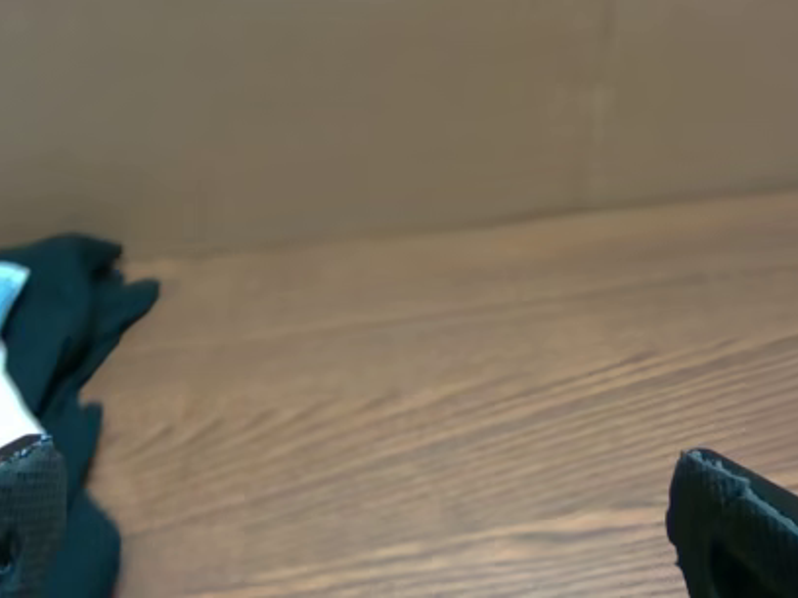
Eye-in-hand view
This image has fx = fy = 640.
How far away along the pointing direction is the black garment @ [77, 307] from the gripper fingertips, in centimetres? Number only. 31.6
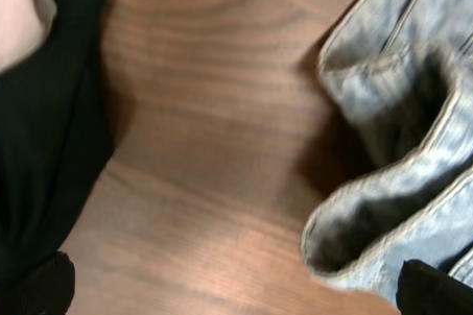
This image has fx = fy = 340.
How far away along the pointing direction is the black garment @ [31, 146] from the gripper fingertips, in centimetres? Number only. 9.0
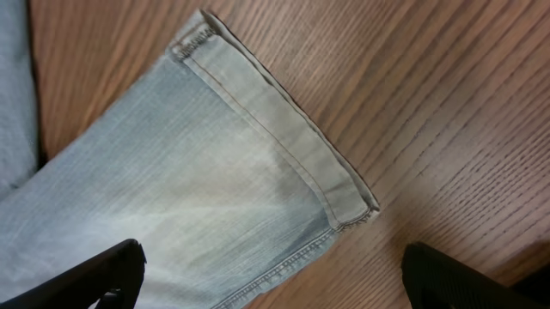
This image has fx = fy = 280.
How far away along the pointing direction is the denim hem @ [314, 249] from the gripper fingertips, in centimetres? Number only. 11.3
